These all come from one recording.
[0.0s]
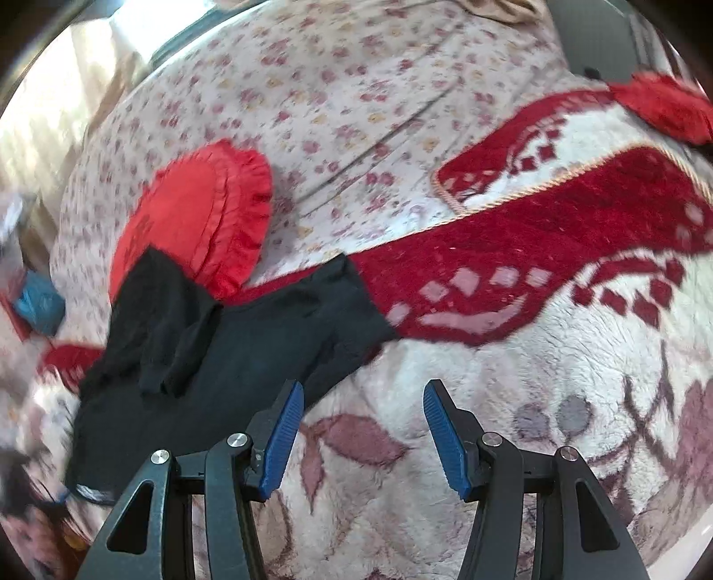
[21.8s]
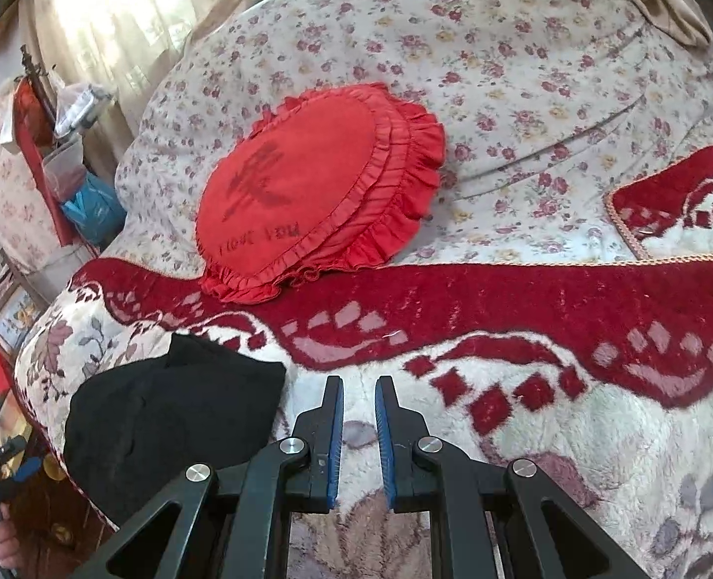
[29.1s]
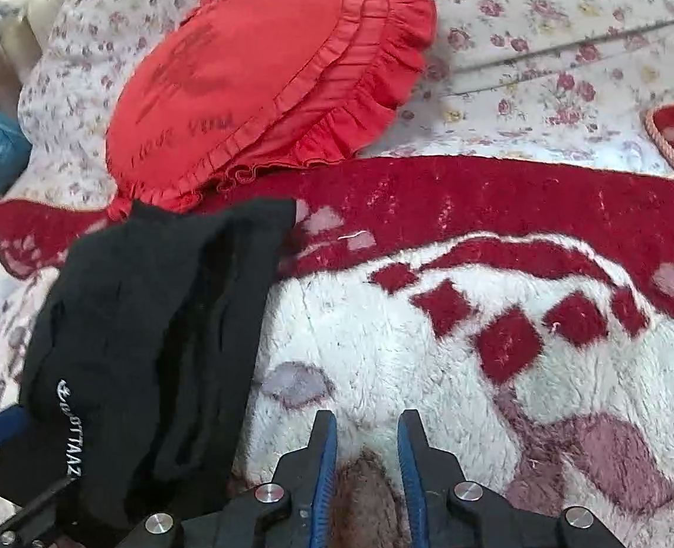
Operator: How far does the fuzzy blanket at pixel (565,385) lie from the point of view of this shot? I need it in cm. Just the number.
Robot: 10.5
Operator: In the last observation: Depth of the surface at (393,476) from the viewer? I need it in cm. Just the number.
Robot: 10.7
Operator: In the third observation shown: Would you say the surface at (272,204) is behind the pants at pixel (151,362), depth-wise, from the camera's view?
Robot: yes
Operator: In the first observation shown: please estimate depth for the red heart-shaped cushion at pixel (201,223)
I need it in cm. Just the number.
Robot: 33.1
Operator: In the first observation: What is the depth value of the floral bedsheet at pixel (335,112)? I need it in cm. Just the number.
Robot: 39.2
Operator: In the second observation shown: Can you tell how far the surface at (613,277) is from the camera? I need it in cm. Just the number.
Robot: 19.1
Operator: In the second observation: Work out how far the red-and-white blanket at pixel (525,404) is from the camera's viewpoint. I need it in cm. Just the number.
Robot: 15.3
